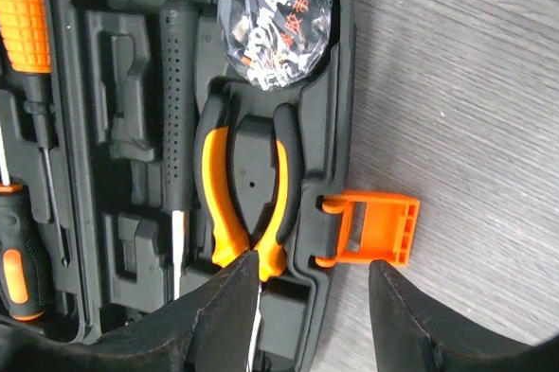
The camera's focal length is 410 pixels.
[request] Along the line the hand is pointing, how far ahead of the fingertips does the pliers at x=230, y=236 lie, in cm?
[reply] About 4.8 centimeters, forward only.
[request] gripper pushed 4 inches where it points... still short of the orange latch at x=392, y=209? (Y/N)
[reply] N
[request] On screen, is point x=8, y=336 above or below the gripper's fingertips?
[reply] Point x=8, y=336 appears below the gripper's fingertips in the photo.
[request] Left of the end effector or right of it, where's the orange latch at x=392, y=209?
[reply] Right for the orange latch at x=392, y=209.
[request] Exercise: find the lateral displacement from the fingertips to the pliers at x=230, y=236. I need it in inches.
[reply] I'd say 1.8 inches left.
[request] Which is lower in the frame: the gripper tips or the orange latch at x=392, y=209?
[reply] In the frame, the gripper tips appear lower than the orange latch at x=392, y=209.
